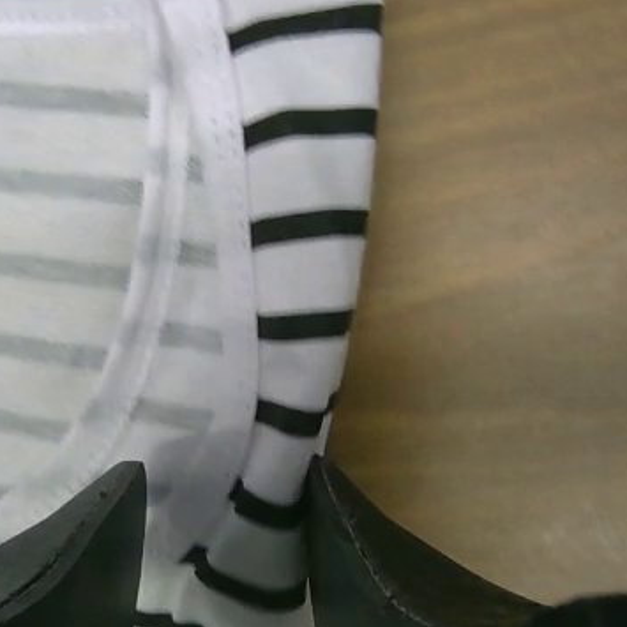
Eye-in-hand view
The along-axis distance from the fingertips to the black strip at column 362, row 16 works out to 58 mm.
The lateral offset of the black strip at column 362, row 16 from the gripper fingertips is 28 mm to the right.
